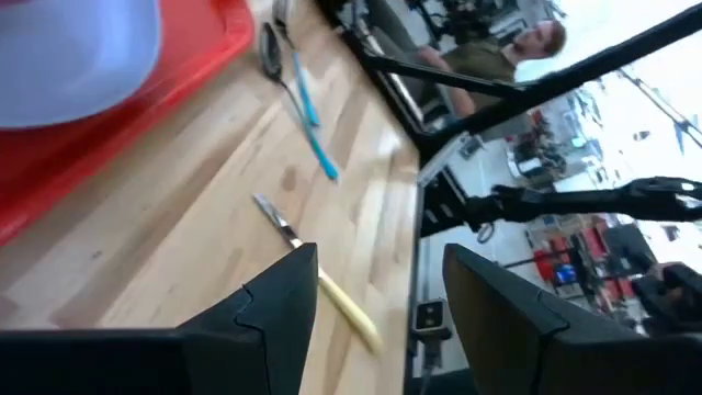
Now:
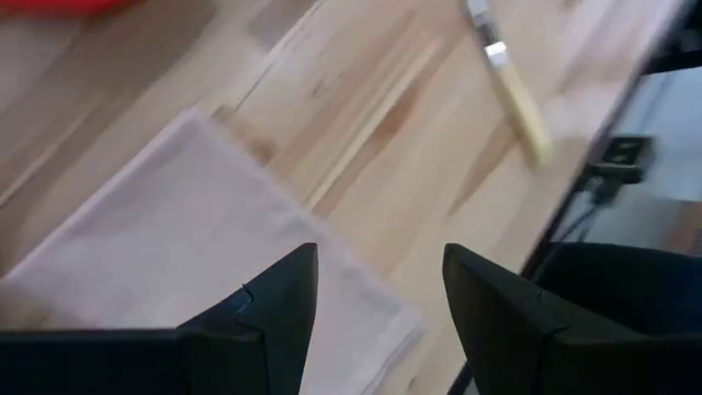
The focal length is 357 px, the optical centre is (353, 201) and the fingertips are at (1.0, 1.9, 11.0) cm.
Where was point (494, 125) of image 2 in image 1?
[333, 323]
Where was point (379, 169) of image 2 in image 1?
out of view
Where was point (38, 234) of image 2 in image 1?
out of view
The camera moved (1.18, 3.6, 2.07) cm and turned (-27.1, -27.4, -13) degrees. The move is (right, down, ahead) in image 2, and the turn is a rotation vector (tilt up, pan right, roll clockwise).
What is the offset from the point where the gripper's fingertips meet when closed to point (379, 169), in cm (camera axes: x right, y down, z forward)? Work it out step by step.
Same point in image 1: out of view, so can't triangulate
Depth ≈ 26.6 cm
Right of the camera = (x - centre x) * depth / focal length = (379 - 353) * 26.6 / 357 = 1.9 cm
Down from the camera = (y - centre y) * depth / focal length = (169 - 201) * 26.6 / 357 = -2.4 cm
From the fingertips = (right, down, depth) - fingertips = (1.9, -2.4, 26.6) - (1.0, 1.9, 11.0) = (0.9, -4.3, 15.6) cm
Would closing now pinch that exact spot? no
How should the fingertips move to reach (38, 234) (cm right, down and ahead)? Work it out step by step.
Same point in image 1: out of view, so can't triangulate
Depth ≈ 17.4 cm
Right of the camera ≈ -15.6 cm
Down from the camera ≈ 1.6 cm
From the fingertips = (right, down, depth) - fingertips = (-15.6, 1.6, 17.4) - (1.0, 1.9, 11.0) = (-16.6, -0.3, 6.4) cm
Would closing now pinch that exact spot? no
